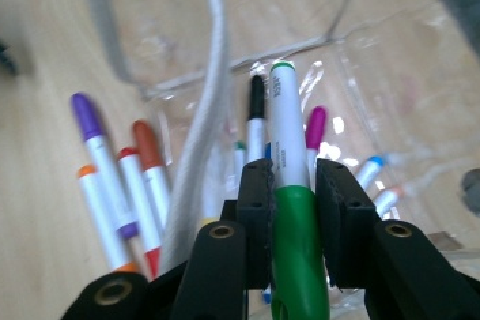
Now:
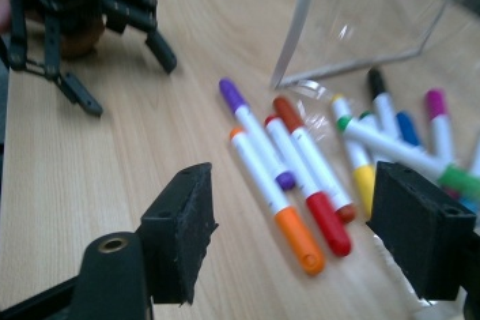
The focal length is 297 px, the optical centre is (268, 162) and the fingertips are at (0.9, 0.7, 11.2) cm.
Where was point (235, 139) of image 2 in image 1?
[82, 181]
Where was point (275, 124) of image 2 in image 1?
[127, 161]
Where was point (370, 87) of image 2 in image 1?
[249, 102]
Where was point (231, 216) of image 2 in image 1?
[77, 264]
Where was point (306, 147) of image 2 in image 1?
[154, 193]
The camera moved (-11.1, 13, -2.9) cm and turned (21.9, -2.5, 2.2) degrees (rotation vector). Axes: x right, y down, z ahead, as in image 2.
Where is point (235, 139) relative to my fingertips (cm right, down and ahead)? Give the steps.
Match in image 1: (82, 181)
Lens distortion: small
Without the rotation = (82, 181) rotated by (-21.9, 2.5, -2.2) degrees = (84, 310)
Shift in y = 310 − 139 = 171 px
Pixels from centre = 310 − 162 = 148 px
Depth = (focal length × move down − pixels from centre × move ahead) / shift = (297 × 13 − 148 × (-2.9)) / 171 = (3861 − (-429.2)) / 171 = 4290.2 / 171 = 25.1 cm
Right of the camera = (x − centre x) × depth / focal length = (235 − 268) × 25.1 / 297 = -2.8 cm
Down from the camera = (y − centre y) × depth / focal length = (139 − 162) × 25.1 / 297 = -1.9 cm
From the fingertips = (right, down, depth) − fingertips = (-2.8, -1.9, 25.1) − (0.9, 0.7, 11.2) = (-3.7, -2.6, 13.9) cm
Between the fingers? no
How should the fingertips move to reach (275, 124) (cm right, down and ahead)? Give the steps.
Match in image 1: (127, 161)
Lens distortion: small
Without the rotation = (127, 161) rotated by (-21.9, 2.5, -2.2) degrees = (135, 285)
Shift in y = 285 − 124 = 161 px
Pixels from centre = 285 − 162 = 123 px
Depth = (focal length × move down − pixels from centre × move ahead) / shift = (297 × 13 − 123 × (-2.9)) / 161 = (3861 − (-356.7)) / 161 = 4217.7 / 161 = 26.2 cm
Right of the camera = (x − centre x) × depth / focal length = (275 − 268) × 26.2 / 297 = 0.6 cm
Down from the camera = (y − centre y) × depth / focal length = (124 − 162) × 26.2 / 297 = -3.4 cm
From the fingertips = (right, down, depth) − fingertips = (0.6, -3.4, 26.2) − (0.9, 0.7, 11.2) = (-0.3, -4.1, 15.0) cm
Between the fingers? no
